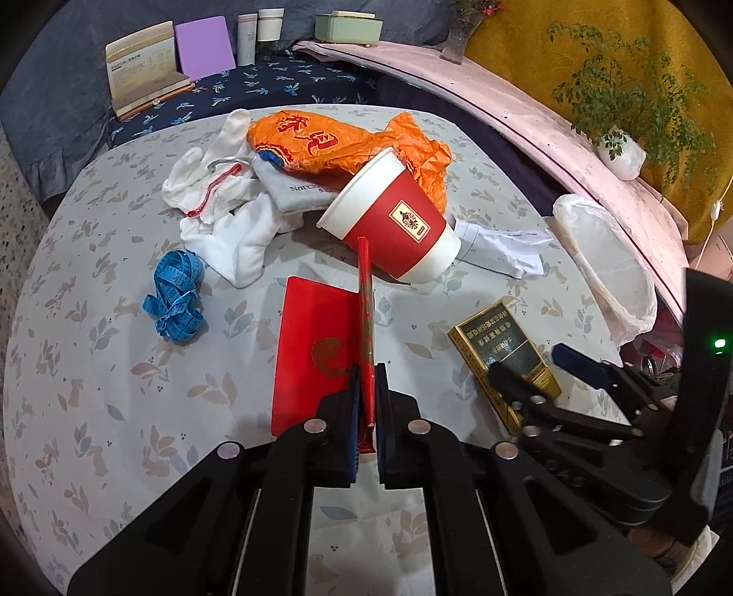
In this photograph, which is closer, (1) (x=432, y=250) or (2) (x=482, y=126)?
(1) (x=432, y=250)

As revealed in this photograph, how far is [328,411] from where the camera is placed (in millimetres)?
85

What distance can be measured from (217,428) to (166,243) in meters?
0.161

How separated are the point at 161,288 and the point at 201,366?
6.0 centimetres

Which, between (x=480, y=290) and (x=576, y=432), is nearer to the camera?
(x=576, y=432)

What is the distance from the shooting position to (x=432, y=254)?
185mm

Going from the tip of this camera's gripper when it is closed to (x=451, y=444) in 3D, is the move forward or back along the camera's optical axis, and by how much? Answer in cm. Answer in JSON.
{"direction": "back", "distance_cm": 6.3}

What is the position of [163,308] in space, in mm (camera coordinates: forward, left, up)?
(151, 135, -7)

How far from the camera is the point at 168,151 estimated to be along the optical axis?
27.0cm

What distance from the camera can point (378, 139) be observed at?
0.183 meters

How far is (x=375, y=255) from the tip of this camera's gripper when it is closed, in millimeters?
87

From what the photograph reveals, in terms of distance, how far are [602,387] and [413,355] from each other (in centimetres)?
14.5

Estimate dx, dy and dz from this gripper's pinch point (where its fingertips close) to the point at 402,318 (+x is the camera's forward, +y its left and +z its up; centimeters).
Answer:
(6.8, -2.5, 2.0)

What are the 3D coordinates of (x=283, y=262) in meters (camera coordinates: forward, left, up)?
(0.205, 0.063, 0.026)

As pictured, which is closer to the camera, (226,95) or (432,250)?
(432,250)

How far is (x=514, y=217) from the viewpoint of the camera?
0.953 feet

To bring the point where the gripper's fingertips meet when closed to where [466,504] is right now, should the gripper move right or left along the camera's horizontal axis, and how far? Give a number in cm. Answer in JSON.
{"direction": "right", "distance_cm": 2.1}

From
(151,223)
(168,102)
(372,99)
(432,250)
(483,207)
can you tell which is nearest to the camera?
(432,250)

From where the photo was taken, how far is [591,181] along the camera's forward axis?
14.71 inches

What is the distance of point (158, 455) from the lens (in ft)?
0.389

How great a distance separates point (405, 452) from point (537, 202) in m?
0.697

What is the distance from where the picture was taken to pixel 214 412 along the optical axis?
0.143 metres

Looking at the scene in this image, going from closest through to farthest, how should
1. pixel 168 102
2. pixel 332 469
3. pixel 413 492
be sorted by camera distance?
pixel 332 469 < pixel 413 492 < pixel 168 102

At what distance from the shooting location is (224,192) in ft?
0.601

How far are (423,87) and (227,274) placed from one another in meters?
0.592

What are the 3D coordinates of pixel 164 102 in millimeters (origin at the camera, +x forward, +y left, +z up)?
(418, 491, 472)

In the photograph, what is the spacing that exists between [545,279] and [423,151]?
17.8cm
